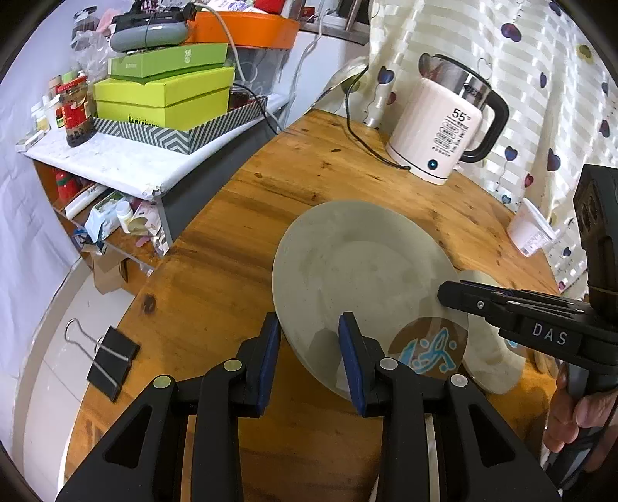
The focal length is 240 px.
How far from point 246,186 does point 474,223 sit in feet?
1.256

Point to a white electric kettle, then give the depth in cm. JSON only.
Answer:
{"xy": [444, 135], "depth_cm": 31.5}

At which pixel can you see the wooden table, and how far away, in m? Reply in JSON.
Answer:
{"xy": [216, 294], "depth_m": 0.171}

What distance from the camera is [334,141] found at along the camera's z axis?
38.2cm

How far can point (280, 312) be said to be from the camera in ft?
0.379

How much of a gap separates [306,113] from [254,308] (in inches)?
17.74

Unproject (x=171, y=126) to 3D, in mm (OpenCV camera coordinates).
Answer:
(-189, -185, 253)

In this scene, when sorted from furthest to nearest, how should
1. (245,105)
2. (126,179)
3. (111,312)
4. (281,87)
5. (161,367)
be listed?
(111,312)
(281,87)
(245,105)
(126,179)
(161,367)

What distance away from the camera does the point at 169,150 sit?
27.0 cm

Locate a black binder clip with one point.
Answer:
(108, 359)

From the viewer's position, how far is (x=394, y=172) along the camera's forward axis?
367 mm

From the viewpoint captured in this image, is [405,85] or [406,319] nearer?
[406,319]

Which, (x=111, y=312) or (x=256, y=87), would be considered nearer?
(x=256, y=87)

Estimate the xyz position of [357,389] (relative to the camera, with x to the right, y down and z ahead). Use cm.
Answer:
(1.7, 4.4, 7.1)

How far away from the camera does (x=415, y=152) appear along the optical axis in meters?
0.364

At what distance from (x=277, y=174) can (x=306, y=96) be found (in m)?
0.403

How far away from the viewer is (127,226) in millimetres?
450

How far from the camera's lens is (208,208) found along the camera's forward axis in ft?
0.721

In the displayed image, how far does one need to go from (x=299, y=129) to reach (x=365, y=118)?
22.0 centimetres

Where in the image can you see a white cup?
(531, 234)

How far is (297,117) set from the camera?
0.558 m

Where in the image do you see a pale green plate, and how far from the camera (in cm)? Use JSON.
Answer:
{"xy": [359, 278], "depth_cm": 15.3}
